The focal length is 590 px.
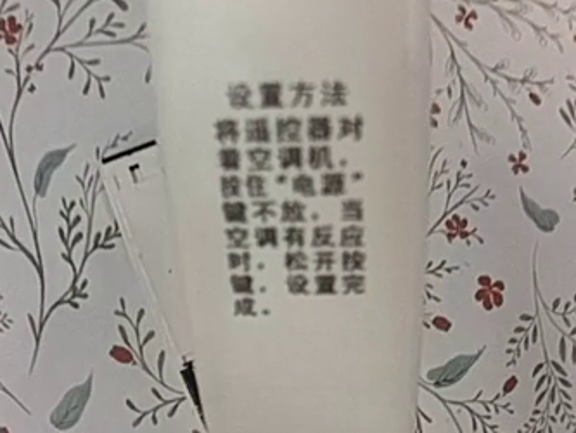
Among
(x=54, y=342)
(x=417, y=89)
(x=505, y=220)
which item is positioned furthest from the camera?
(x=505, y=220)

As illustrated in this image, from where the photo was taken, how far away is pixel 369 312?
67 millimetres

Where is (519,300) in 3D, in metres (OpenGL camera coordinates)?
(0.114, -0.043, -0.277)

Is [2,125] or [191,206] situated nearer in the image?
[191,206]

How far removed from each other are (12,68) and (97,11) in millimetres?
51

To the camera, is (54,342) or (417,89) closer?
(417,89)

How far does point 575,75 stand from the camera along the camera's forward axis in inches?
11.74

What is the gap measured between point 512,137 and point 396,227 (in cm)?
25.2

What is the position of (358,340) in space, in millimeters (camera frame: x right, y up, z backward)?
(8, -15, -68)

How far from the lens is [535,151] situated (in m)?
0.288

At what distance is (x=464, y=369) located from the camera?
0.268 meters

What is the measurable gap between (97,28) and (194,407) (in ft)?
0.602

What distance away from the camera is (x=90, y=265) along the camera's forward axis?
0.834 ft

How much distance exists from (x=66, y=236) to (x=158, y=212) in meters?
0.051

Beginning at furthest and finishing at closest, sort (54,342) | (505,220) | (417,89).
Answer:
(505,220) → (54,342) → (417,89)

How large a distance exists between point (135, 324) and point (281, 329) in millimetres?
200

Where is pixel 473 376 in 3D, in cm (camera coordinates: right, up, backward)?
(8.8, -7.8, -26.9)

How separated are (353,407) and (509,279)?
0.747 feet

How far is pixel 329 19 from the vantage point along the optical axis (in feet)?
0.175

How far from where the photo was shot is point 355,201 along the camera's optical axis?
61mm

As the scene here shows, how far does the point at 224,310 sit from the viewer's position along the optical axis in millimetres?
68

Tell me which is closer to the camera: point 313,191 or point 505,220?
point 313,191

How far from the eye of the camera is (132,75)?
0.268 metres
